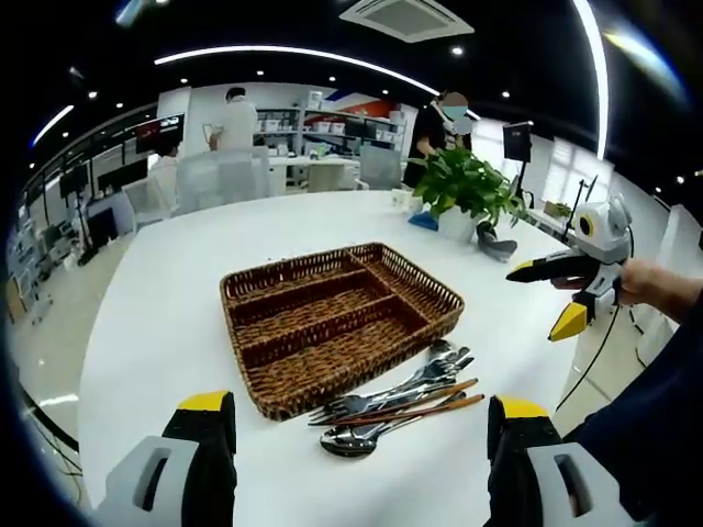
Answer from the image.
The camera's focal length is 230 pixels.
Q: distance between the wicker basket at (444, 293) and the potted plant at (467, 187)?
A: 134.6 cm B: 40.7 cm C: 22.4 cm D: 74.0 cm
Answer: B
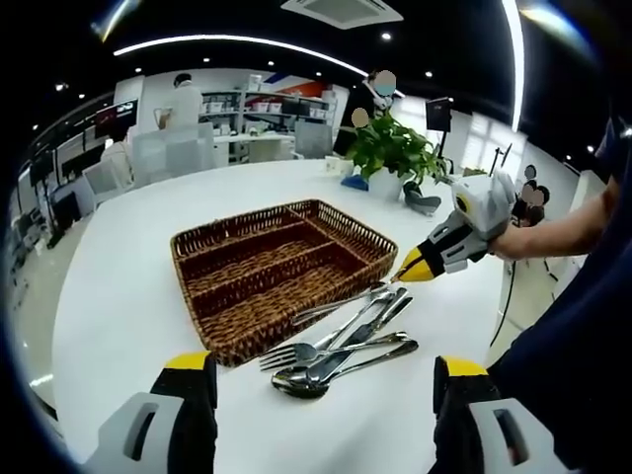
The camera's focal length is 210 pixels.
Q: distance between the point at (434, 349) and the point at (336, 168)?
A: 90.8 cm B: 43.5 cm
Answer: A
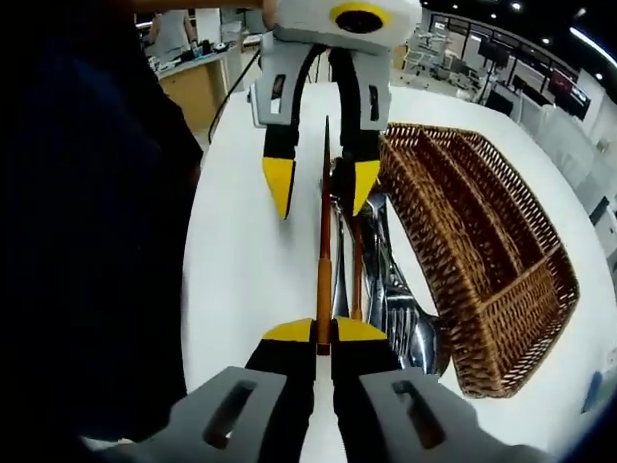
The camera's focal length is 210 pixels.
Q: distance between the point at (405, 108) and the wicker basket at (490, 221)?
A: 22.6 cm B: 58.7 cm C: 14.0 cm D: 36.5 cm
Answer: D
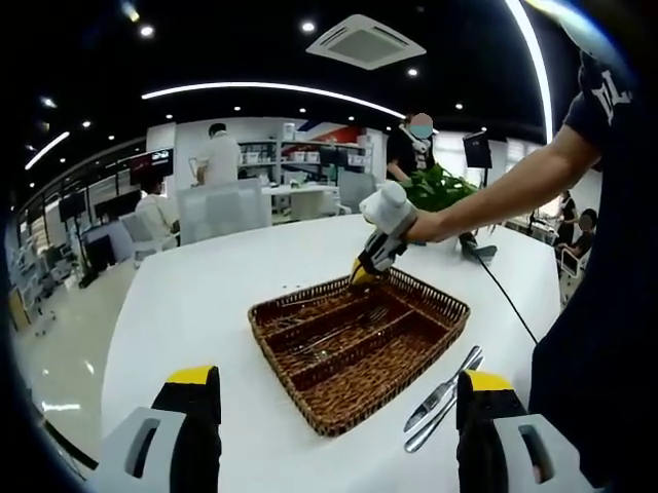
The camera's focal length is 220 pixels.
Q: distance between the white table at (206, 298) and the brown wicker tray at (308, 395)?
A: 74.3 cm B: 35.5 cm
Answer: B
